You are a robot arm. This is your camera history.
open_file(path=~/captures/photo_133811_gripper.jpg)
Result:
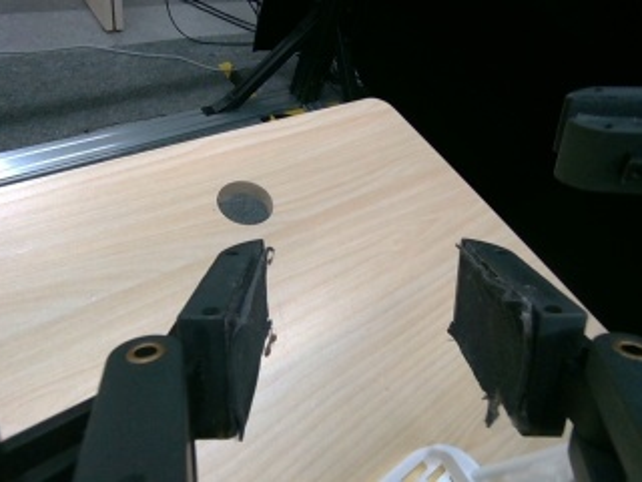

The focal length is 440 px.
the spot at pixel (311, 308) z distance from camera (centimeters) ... 34.4
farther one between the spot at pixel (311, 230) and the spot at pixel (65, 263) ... spot at pixel (311, 230)
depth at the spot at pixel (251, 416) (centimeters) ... 28.5
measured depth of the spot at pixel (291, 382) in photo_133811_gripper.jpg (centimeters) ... 30.6
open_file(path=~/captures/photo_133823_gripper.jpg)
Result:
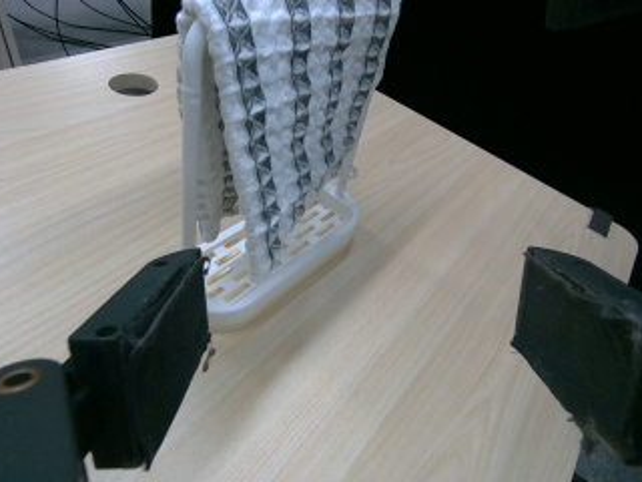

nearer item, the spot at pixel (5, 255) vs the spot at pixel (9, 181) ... spot at pixel (5, 255)
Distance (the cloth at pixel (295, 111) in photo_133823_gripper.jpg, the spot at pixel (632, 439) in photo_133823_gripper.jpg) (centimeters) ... 17.2
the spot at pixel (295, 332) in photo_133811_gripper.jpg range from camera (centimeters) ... 32.8
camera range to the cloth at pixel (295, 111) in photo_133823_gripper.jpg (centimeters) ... 20.0
